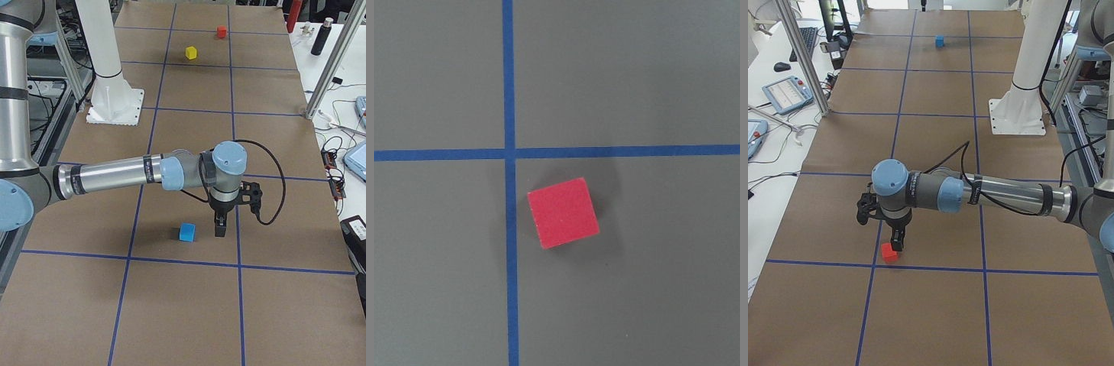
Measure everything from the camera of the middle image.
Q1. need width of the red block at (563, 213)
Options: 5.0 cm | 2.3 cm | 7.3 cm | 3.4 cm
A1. 5.0 cm

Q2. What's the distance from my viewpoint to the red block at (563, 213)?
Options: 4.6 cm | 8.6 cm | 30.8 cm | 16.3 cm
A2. 30.8 cm

